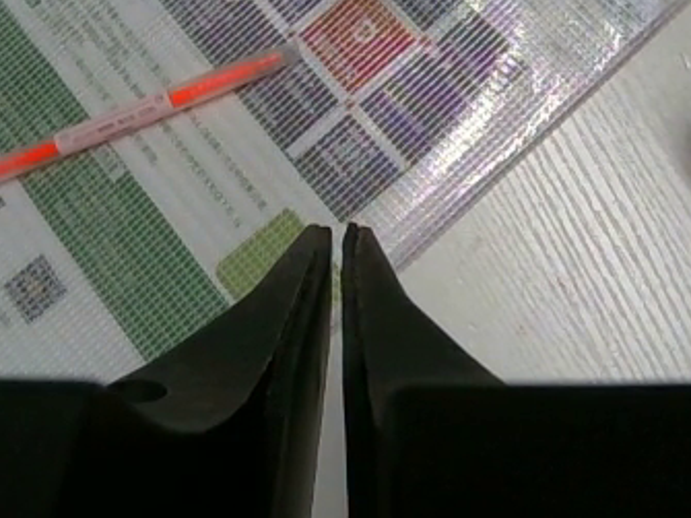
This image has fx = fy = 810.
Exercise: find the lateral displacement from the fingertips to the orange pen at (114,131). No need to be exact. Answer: left by 10 cm
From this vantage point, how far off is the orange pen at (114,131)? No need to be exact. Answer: 32 cm
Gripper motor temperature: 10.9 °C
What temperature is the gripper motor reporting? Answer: 10.9 °C
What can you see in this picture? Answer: An orange pen-like stick on a printed, shiny ribbed sheet, with black gripper fingers in front and a pale surface beside it.
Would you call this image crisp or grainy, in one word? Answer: Grainy
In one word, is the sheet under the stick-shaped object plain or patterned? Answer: Patterned
